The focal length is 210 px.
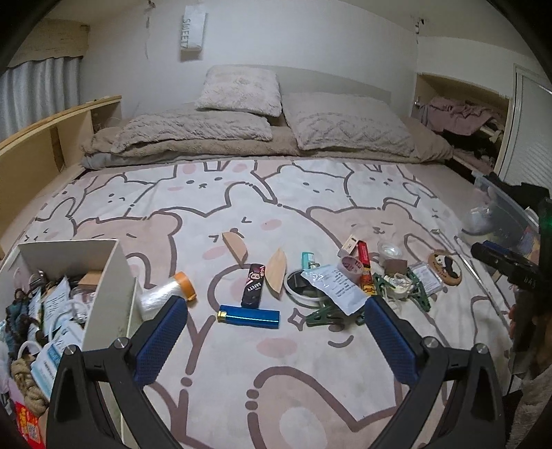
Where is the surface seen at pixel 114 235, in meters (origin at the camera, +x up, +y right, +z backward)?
(0.003, -0.364, -0.384)

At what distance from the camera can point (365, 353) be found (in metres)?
0.230

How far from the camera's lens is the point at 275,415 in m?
0.169

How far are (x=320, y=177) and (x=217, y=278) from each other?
1.567 ft

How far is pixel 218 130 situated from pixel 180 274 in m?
0.662

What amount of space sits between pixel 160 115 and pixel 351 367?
38.75 inches

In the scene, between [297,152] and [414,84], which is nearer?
[297,152]

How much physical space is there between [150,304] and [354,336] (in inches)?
10.91

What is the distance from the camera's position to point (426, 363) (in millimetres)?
51

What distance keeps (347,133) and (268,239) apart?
2.310 feet

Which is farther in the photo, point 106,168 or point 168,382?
point 106,168

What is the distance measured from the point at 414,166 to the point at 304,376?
3.527ft

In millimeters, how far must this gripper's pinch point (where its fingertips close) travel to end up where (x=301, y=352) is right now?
155

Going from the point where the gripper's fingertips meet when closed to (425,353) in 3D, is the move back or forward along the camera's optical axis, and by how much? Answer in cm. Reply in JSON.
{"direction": "back", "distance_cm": 7.5}

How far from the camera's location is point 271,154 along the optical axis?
805 millimetres

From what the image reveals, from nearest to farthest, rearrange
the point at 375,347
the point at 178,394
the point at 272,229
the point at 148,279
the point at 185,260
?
the point at 178,394 → the point at 375,347 → the point at 148,279 → the point at 185,260 → the point at 272,229

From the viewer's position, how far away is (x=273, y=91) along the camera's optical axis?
83.2cm

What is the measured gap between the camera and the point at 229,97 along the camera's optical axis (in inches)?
30.47

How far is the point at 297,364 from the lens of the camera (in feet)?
0.730

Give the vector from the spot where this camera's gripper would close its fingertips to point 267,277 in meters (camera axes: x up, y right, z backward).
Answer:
(-0.026, -0.009, -0.185)

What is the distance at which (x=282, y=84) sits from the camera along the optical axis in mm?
985

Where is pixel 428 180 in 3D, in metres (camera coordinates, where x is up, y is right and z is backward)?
(0.250, 0.688, -0.734)

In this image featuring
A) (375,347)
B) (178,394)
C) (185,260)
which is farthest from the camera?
(185,260)

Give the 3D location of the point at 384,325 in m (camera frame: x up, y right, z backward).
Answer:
(-0.041, 0.051, -0.082)

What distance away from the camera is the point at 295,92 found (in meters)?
1.026

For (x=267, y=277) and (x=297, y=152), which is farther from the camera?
(x=297, y=152)

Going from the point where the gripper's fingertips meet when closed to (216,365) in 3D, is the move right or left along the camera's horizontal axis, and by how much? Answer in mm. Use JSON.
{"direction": "left", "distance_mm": 69}
